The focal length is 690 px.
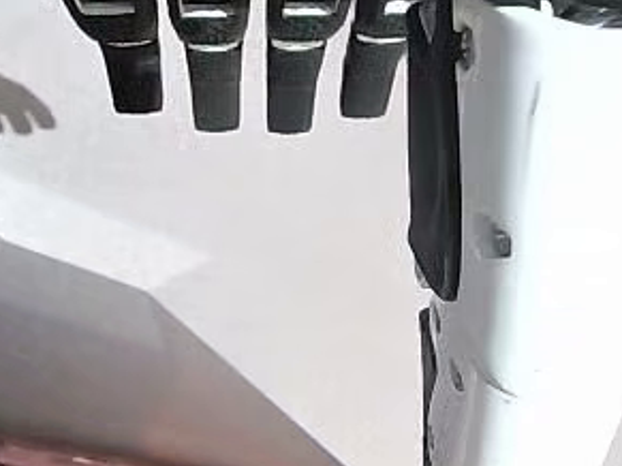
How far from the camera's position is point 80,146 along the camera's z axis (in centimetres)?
61.7

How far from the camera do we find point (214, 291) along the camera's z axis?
71.8 centimetres

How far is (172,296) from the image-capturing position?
68.8 cm

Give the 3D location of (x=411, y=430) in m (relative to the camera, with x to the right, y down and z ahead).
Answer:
(0.125, 0.249, 0.913)

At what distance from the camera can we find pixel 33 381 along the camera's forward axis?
0.303 metres

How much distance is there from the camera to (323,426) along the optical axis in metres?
0.822

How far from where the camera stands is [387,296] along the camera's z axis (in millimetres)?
870

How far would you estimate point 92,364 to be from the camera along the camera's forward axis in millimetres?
368

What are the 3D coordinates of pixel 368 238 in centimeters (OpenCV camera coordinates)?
(6.8, 0.5, 84.3)

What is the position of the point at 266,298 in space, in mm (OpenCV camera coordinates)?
(-51, 70, 758)

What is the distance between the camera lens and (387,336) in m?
0.875

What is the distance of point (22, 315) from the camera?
0.394 metres
